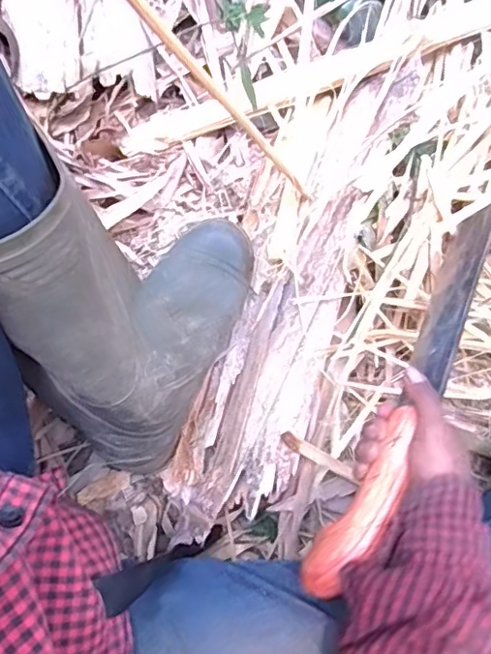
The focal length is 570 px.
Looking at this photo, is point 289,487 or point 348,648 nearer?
point 348,648

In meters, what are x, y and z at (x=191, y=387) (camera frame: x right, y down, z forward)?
(-0.046, 0.051, 0.482)

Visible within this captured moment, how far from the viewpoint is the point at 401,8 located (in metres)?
0.675

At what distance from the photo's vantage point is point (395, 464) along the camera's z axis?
1.306 feet

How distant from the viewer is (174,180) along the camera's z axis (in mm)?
652

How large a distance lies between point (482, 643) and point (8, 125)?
1.228ft

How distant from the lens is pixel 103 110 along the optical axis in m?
0.674

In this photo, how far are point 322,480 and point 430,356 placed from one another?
16.6 cm

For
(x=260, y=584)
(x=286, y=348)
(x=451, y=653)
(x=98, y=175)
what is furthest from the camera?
(x=98, y=175)

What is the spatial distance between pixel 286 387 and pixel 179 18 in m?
0.532

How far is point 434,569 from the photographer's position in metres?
0.337

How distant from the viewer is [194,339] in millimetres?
491

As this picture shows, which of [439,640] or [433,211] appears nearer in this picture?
[439,640]

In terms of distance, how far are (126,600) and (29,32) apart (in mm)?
630

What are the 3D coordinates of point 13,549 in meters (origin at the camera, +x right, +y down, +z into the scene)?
(-0.102, 0.098, 0.253)

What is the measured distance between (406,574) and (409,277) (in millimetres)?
310

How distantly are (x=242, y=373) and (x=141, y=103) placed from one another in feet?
1.233

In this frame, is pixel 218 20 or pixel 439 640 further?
pixel 218 20

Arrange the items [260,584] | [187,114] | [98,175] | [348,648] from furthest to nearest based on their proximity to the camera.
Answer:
[187,114] → [98,175] → [260,584] → [348,648]

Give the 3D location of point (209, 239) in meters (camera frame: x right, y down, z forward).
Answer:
(-0.035, -0.086, 0.554)

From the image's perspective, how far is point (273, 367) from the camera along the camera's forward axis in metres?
0.535

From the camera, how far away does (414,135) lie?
553 mm

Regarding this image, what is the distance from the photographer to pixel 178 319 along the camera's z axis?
49.9 cm
